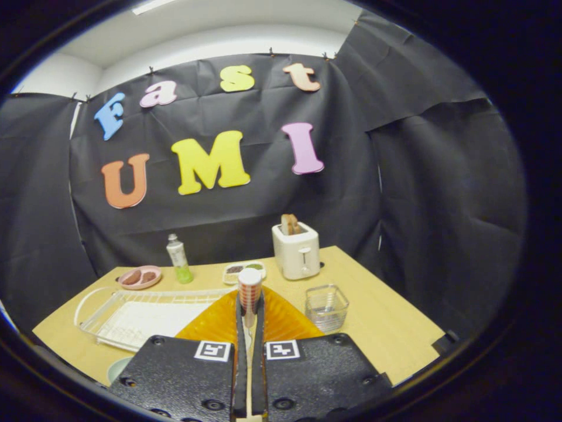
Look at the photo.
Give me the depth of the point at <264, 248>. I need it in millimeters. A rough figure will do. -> 915
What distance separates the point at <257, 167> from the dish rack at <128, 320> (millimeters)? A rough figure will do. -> 880
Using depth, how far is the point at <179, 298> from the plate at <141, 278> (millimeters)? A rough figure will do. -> 281
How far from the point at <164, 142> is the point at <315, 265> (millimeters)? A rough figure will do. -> 922
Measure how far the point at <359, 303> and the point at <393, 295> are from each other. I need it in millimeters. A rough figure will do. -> 111
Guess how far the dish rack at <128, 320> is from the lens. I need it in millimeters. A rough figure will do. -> 288
